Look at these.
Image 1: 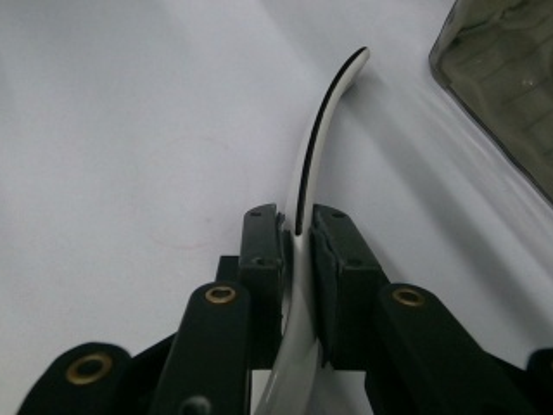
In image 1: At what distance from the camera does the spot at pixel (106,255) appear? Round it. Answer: 12 centimeters
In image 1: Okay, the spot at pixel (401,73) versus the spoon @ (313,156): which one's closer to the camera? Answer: the spoon @ (313,156)
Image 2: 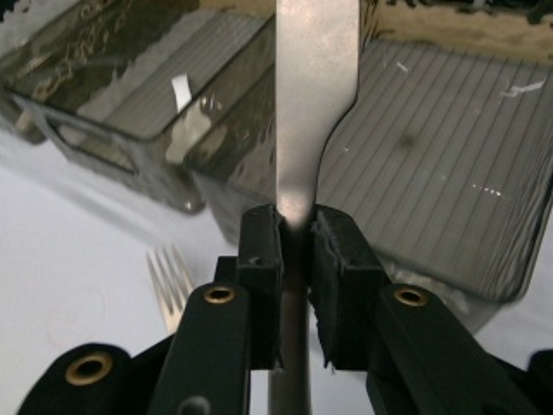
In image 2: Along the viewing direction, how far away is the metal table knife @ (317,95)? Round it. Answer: 9 centimeters
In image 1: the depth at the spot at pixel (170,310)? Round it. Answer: 11 centimeters
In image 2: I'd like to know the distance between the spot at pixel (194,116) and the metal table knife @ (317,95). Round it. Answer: 14 centimeters
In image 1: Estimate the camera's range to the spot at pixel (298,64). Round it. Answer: 14 centimeters
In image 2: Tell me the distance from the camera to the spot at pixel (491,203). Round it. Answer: 24 centimeters
